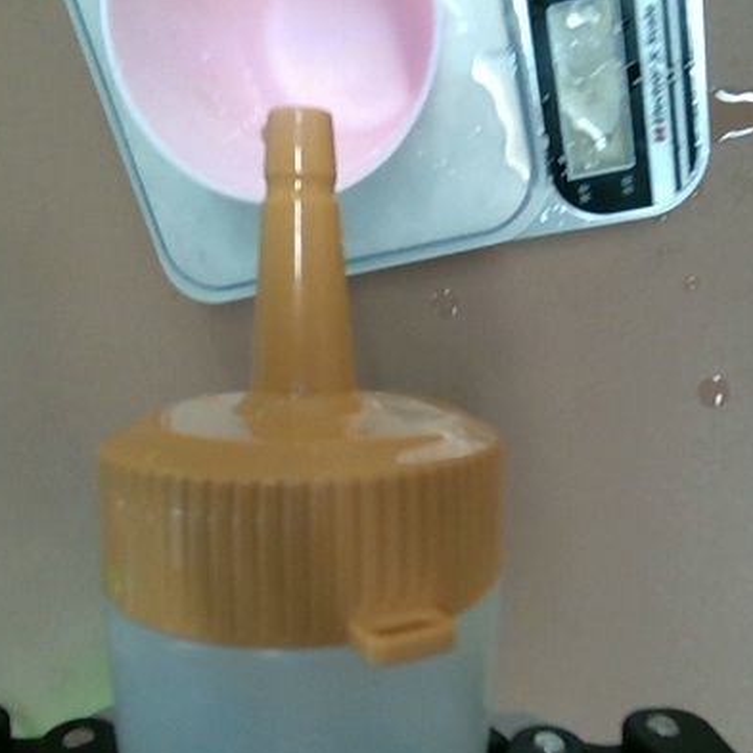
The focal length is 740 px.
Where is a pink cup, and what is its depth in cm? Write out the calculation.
Position in the image: (225, 27)
Endpoints: (112, 68), (433, 68)
Apparent size = 433 − 112 = 321 px
Physical size ≈ 9.6 cm
Depth = focal length × physical size ÷ apparent size = 740 × 9.6 ÷ 321 = 22.1 cm
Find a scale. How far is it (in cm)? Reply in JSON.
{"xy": [560, 123], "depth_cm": 24.6}
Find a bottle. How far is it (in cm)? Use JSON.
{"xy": [301, 525], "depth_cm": 7.3}
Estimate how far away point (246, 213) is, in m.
0.267
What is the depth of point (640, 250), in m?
0.278
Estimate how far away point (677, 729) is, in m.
0.108
